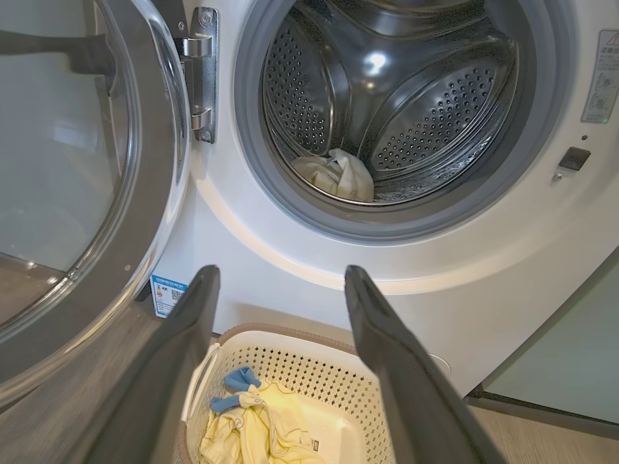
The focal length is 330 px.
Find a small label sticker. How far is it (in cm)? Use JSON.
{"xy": [614, 40], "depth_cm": 25.4}
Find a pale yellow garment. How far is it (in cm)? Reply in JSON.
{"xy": [245, 448], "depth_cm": 43.7}
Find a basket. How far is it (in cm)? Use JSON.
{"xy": [301, 360], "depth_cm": 52.3}
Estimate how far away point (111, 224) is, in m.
0.29
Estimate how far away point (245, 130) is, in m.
0.38
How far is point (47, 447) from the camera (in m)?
0.47
